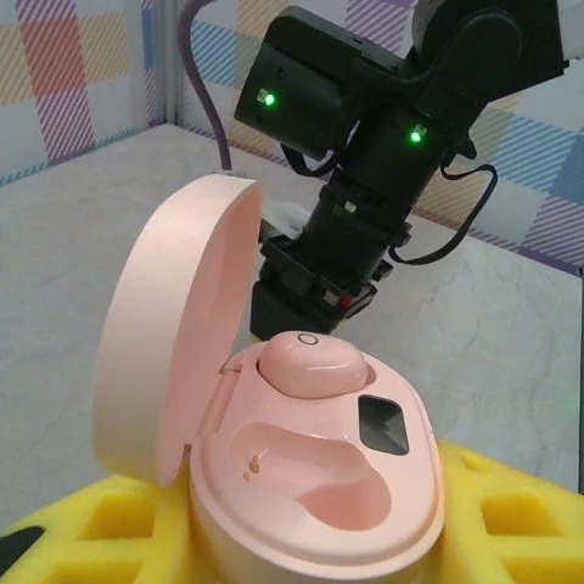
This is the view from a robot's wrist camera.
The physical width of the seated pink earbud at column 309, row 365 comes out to 2 cm.
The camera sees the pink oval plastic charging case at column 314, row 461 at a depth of 7 cm.
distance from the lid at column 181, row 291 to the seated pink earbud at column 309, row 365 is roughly 3 cm
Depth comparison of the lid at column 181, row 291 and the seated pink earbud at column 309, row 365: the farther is the seated pink earbud.
